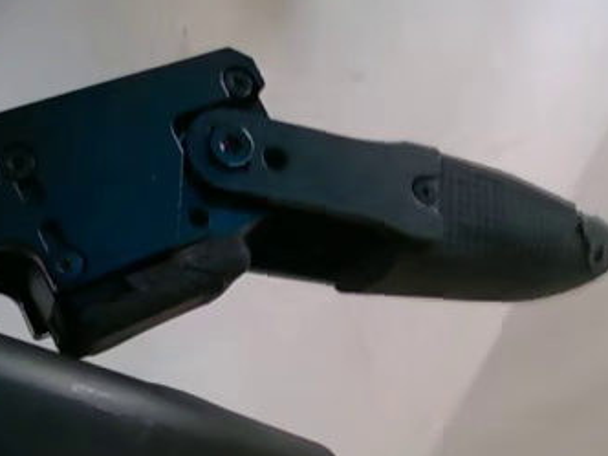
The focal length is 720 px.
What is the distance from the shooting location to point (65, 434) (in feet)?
0.202

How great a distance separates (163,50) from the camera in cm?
27.4

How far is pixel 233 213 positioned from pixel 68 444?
0.035m

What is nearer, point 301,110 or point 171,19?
point 171,19

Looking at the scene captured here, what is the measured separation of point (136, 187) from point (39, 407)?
3.1 cm

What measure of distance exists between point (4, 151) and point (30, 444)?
0.113 ft

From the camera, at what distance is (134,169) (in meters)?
0.084

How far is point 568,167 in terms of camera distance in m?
0.687

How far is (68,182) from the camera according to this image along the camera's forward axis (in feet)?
0.264

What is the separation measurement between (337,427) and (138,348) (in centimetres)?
19.6

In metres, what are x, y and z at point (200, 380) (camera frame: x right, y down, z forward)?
(-0.049, 0.072, 0.337)

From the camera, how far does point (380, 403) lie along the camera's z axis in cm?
49.4

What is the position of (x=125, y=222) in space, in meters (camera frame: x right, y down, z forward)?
(-0.020, -0.001, 0.082)

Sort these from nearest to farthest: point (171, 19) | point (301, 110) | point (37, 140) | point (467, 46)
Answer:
point (37, 140) → point (171, 19) → point (301, 110) → point (467, 46)

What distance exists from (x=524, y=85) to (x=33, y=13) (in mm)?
408

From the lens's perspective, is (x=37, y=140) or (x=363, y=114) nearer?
(x=37, y=140)

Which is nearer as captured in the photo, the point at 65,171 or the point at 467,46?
the point at 65,171

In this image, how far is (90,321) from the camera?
0.078 meters

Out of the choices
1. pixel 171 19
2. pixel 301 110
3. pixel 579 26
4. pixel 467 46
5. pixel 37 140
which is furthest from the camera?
pixel 579 26

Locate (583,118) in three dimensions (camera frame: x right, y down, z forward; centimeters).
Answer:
(26.0, -10.2, 68.4)

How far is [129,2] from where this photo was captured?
257 millimetres

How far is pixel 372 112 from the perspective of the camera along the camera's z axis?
0.398 meters
